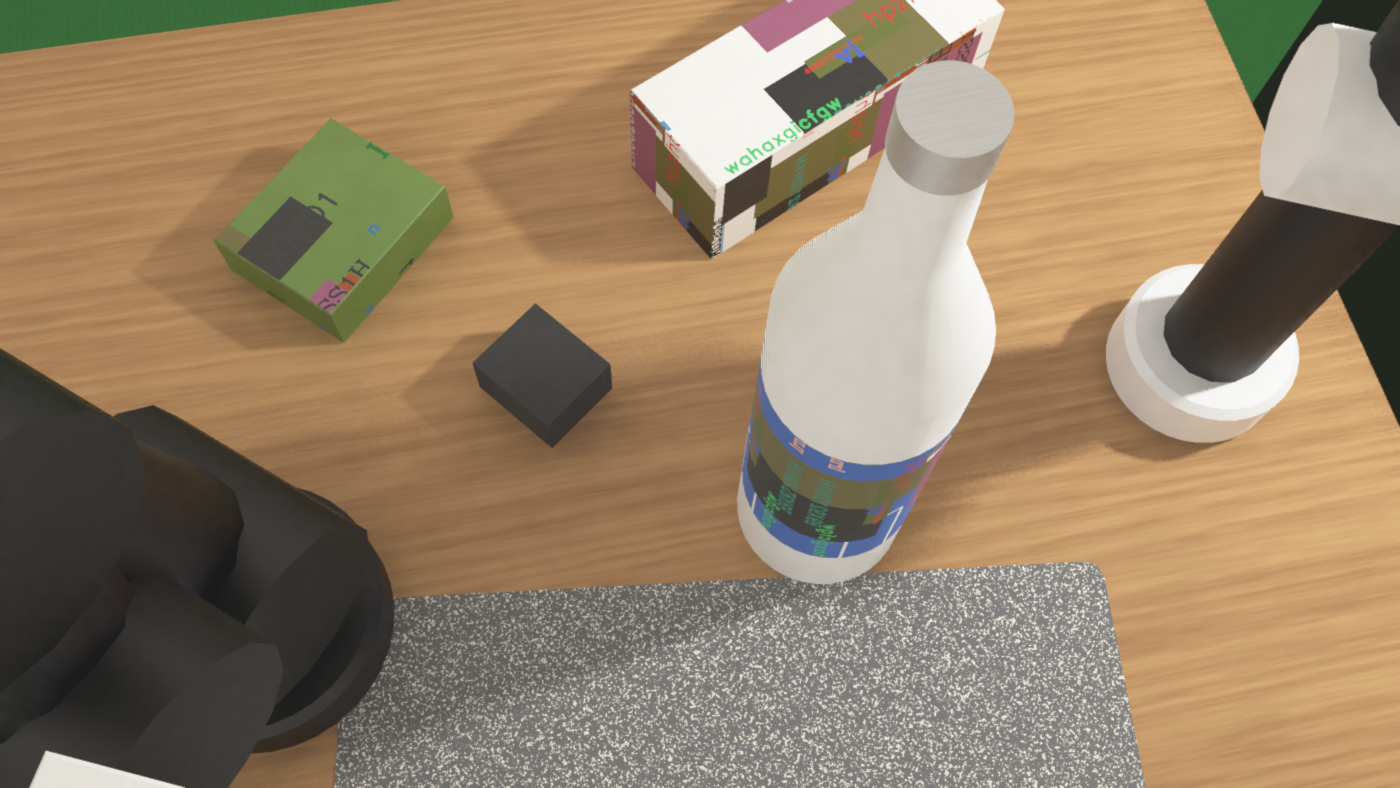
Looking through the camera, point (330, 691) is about 0.523 metres away.
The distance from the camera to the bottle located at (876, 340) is 0.391 metres.
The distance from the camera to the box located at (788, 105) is 0.612 metres.
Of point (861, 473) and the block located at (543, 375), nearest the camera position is point (861, 473).
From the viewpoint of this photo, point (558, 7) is 0.715 metres away.
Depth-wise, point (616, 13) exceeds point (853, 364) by 0.315 metres.
